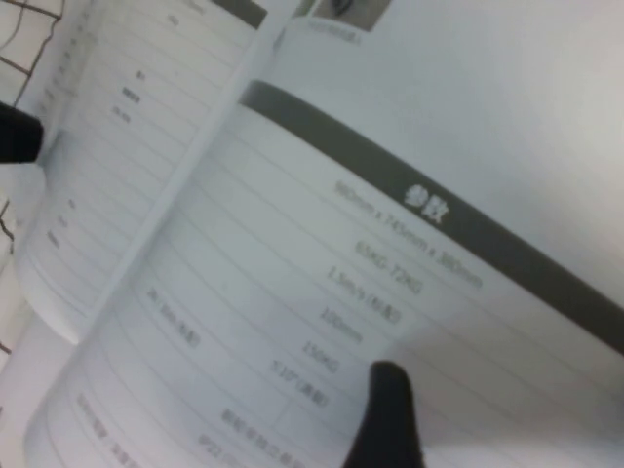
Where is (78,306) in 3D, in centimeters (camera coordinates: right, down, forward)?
(-9.4, 2.4, 24.2)

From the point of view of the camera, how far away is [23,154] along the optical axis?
0.933 feet

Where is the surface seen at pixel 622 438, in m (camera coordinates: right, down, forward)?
(0.074, 0.045, 0.140)

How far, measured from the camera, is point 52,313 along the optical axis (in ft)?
0.822

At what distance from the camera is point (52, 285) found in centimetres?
25.3

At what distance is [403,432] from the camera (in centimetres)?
8.9

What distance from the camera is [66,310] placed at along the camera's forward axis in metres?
0.246

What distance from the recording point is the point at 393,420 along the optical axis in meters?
0.092

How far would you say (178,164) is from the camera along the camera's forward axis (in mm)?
232

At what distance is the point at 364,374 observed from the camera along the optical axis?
14.5 centimetres

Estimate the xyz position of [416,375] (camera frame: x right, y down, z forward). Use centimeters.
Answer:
(2.6, 3.1, 14.4)

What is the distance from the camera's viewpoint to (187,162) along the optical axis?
0.757ft
